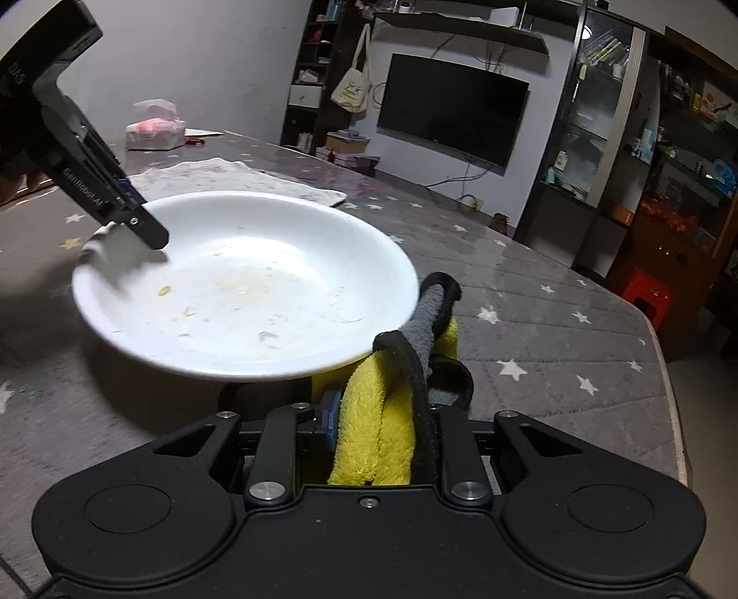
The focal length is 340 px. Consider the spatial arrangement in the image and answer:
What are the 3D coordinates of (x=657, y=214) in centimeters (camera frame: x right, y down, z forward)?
(179.7, -56.5, 153.4)

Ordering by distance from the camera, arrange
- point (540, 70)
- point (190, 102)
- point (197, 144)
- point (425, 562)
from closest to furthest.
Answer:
point (425, 562) < point (197, 144) < point (540, 70) < point (190, 102)

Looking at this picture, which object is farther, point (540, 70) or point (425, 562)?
point (540, 70)

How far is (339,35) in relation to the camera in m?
1.993

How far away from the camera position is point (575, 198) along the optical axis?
60.82 inches

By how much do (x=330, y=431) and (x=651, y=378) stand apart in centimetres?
36.1

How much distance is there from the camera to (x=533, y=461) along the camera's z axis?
60 millimetres

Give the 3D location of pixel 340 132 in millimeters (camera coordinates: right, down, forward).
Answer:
(-224, -1337, 2434)

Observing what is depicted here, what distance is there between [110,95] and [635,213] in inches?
127.64

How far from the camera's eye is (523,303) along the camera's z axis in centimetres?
33.4

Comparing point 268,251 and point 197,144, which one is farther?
point 197,144

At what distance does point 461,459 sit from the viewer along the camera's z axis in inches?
2.59

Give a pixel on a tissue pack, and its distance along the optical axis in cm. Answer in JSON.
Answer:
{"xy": [155, 129], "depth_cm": 54.3}

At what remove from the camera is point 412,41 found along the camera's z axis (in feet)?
6.604

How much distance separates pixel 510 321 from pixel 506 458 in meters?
0.244

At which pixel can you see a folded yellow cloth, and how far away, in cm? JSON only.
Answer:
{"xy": [369, 415], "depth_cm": 10.2}

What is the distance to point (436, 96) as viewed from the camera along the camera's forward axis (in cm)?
207.5

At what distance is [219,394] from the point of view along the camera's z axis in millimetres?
152

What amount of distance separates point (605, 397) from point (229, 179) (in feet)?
1.786
